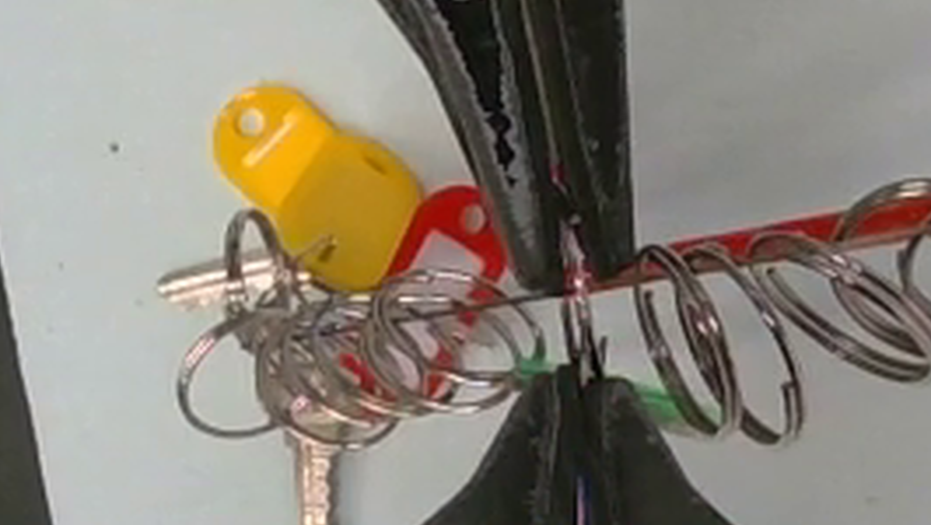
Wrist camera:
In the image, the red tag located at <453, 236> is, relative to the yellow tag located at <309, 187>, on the right.
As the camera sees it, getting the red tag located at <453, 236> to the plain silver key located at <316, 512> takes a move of 1.1 inches to the left, 2.2 inches down and 0.2 inches forward.
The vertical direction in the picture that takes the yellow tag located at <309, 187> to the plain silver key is down.
